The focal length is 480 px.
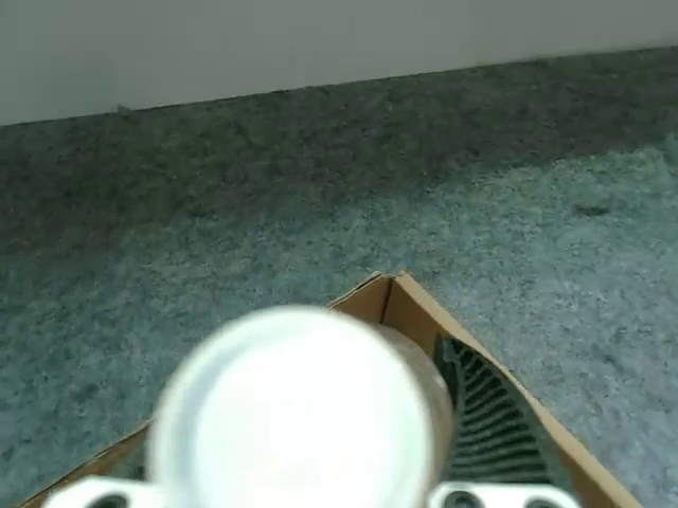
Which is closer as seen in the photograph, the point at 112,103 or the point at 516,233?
the point at 516,233

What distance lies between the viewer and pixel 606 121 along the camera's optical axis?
0.29 meters

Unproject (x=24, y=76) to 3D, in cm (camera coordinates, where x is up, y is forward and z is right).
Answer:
(10.0, 26.8, -18.4)

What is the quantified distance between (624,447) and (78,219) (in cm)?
26.9

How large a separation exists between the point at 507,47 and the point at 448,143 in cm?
9.2

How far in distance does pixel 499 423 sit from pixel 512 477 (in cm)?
1.3

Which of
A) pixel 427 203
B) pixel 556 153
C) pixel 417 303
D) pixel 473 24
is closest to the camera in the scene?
pixel 417 303

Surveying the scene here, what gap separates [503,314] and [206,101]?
0.725 ft

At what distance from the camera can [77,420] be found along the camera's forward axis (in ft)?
0.62

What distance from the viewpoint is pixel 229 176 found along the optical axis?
265mm

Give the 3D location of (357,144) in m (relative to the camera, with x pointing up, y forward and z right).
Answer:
(0.064, 0.280, 0.003)

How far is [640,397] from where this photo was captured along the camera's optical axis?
0.19 metres

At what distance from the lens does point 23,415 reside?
0.623 ft

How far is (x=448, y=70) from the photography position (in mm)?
320

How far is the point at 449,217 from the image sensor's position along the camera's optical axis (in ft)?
0.81

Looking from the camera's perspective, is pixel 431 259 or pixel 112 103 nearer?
pixel 431 259

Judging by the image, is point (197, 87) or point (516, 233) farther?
point (197, 87)

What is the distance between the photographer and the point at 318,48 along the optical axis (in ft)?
0.95

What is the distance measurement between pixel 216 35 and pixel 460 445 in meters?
0.26

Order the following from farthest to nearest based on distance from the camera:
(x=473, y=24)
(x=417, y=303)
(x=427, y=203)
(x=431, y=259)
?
(x=473, y=24), (x=427, y=203), (x=431, y=259), (x=417, y=303)

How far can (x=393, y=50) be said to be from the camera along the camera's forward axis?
0.987ft

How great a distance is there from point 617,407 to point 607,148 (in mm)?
155

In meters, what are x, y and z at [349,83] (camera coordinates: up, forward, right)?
(0.112, 0.312, -0.002)
